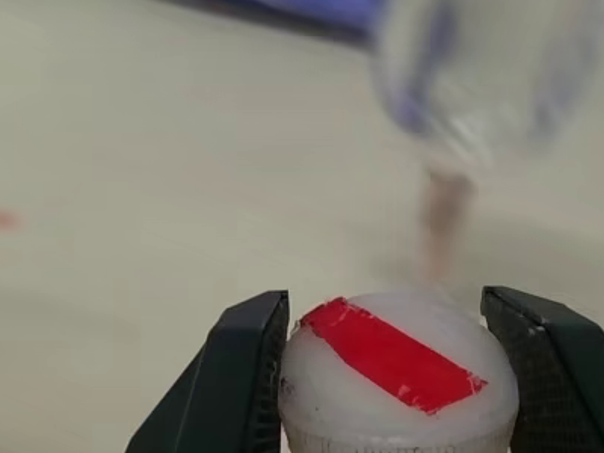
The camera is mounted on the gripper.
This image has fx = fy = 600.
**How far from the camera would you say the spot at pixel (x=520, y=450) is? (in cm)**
The distance between the camera and the spot at pixel (x=520, y=450) comes out to 8.3 cm.

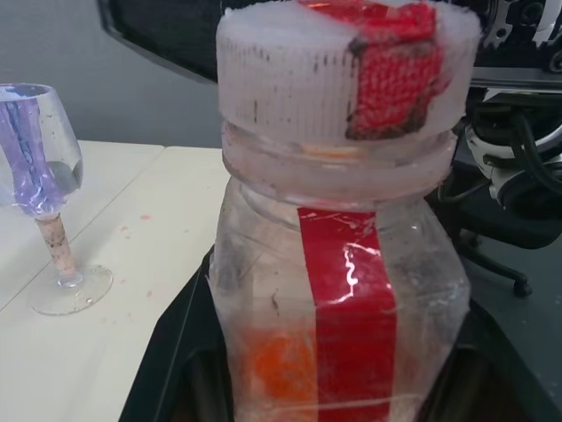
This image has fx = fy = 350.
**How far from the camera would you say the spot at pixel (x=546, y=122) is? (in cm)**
The distance between the camera and the spot at pixel (x=546, y=122) comes out to 21.2 cm.

